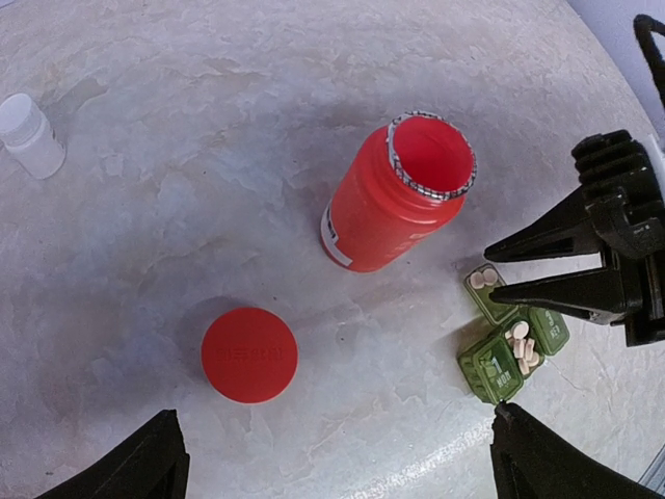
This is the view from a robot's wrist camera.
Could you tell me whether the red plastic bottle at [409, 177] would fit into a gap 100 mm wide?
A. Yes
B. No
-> A.
